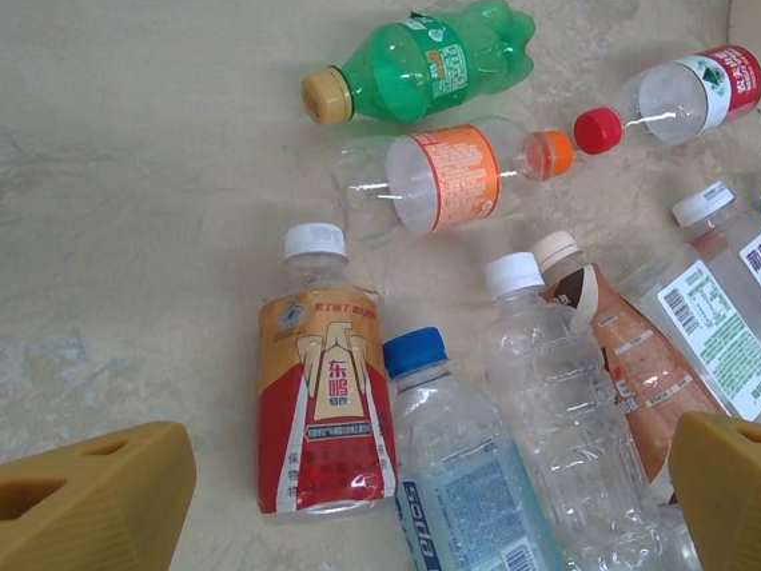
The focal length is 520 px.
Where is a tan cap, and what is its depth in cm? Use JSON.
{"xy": [325, 88], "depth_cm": 28.9}
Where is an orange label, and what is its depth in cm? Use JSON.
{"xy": [461, 155], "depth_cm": 28.2}
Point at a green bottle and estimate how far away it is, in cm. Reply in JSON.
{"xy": [422, 64], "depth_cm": 30.0}
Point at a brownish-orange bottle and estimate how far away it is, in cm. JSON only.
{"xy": [657, 384], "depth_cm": 28.1}
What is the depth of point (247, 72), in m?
0.326
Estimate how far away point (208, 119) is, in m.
0.305
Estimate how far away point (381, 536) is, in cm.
25.7
